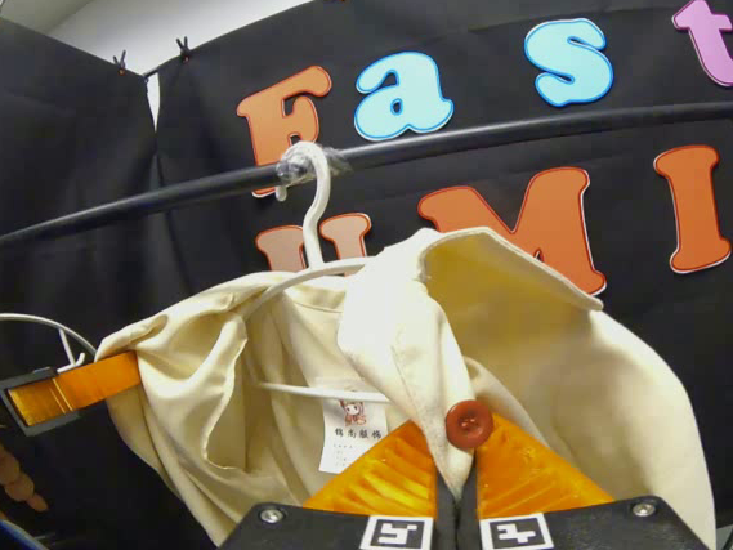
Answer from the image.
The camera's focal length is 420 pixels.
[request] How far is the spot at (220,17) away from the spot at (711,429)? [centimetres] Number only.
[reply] 200.2
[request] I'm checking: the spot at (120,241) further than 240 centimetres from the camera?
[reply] no
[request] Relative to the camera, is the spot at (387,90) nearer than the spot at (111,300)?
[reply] yes
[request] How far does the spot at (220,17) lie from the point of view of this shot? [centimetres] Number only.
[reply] 108.0
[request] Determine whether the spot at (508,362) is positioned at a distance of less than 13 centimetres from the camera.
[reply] no
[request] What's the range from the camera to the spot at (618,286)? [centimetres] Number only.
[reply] 76.0
